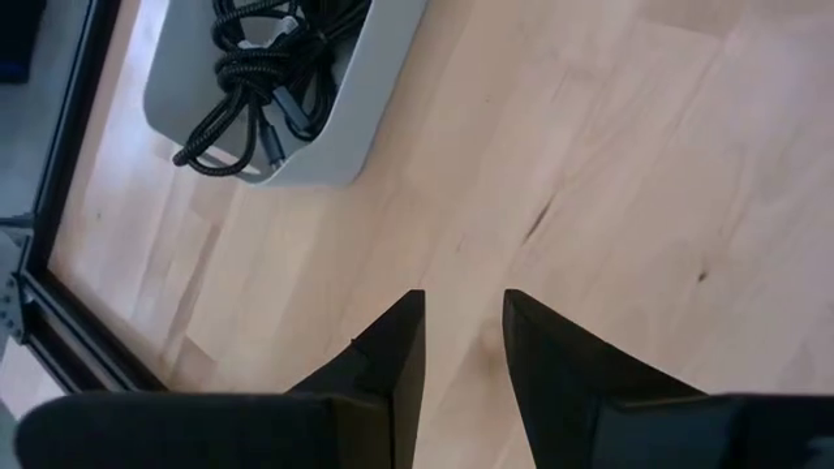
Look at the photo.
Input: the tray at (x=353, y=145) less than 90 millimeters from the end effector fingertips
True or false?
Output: False
